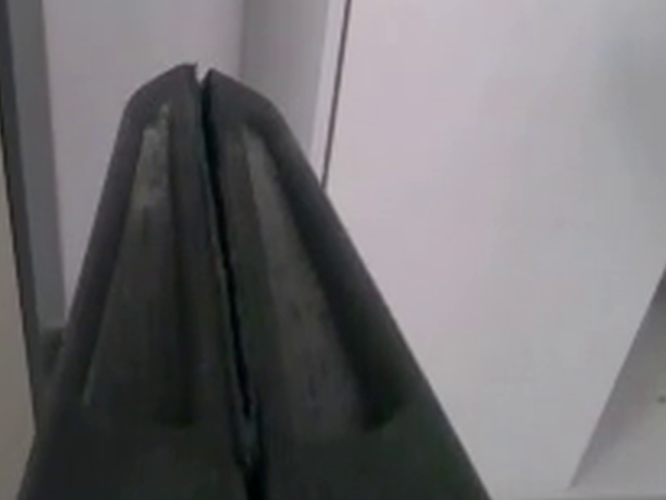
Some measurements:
What is the direct line distance between pixel 505,352 and pixel 456,222 in cm?
15.7cm.
Pixel 456,222: more than 50cm from the lens or not?
Yep.
what is distance of pixel 537,73 to the camera
(in cm)
70.2cm.
Pixel 505,352 is how far from the camera in cm?
89.3cm.
How distant is pixel 501,349 from pixel 537,73 in cm?
26.5cm.
Is pixel 508,43 further away from the camera than pixel 501,349?
Nope.
Which has the lower depth value, pixel 407,17 or pixel 475,303?
Pixel 407,17.
